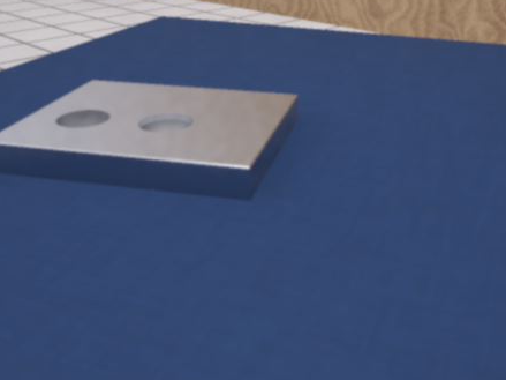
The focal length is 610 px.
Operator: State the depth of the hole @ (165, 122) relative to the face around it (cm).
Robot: 0.3 centimeters
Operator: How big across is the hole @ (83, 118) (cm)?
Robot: 2.3 centimeters
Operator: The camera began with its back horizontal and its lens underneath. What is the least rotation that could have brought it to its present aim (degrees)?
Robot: 63 deg
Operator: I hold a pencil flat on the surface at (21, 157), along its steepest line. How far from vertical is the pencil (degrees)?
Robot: 0 deg
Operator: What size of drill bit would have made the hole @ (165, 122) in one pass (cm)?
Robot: 2.4 centimeters
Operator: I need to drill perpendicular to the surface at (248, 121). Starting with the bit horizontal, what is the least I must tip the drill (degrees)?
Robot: 90 deg
